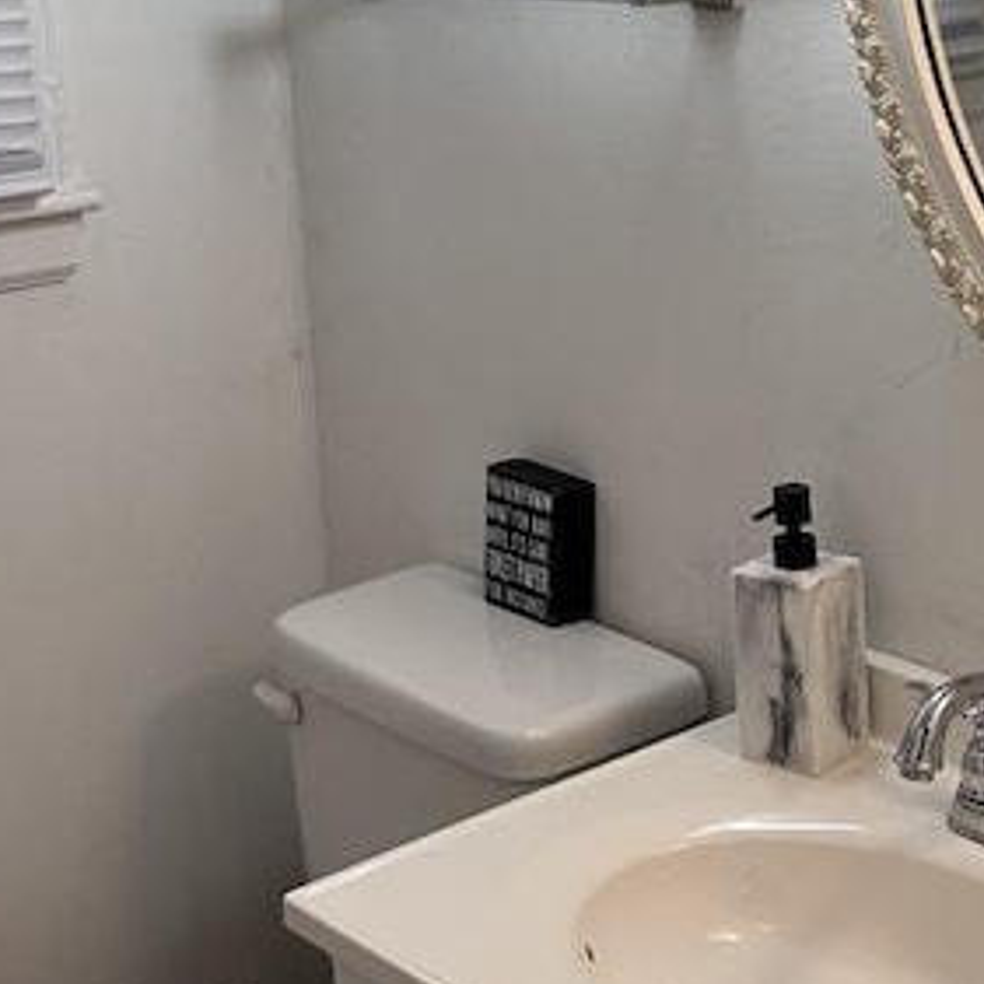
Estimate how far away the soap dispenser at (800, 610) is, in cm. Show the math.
Edges: (794, 481), (804, 777)
Real size ≈ 22.0 cm
Size in the image = sqrt((804 - 794)^2 + (777 - 481)^2) = 296 px
Focal length ≈ 2300 px
Depth = focal length * real size / size in the image = 2300 * 22.0 / 296 = 170.9 cm
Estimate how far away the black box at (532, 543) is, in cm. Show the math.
Edges: (541, 461), (542, 626)
Real size ≈ 14.6 cm
Size in the image = sqrt((542 - 541)^2 + (626 - 461)^2) = 165 px
Depth = focal length * real size / size in the image = 2300 * 14.6 / 165 = 203.5 cm
